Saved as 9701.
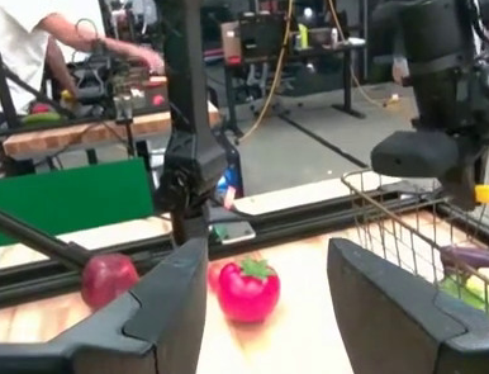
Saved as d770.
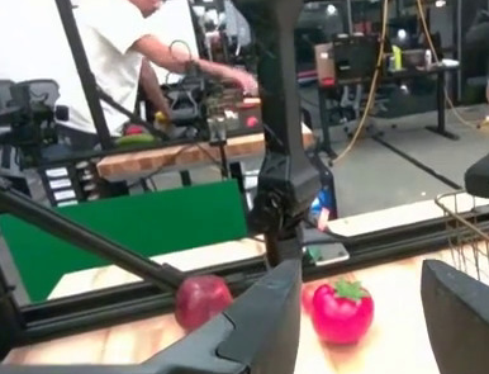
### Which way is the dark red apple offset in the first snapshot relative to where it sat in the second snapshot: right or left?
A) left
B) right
A)

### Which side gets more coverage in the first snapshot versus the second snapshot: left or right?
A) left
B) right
B)

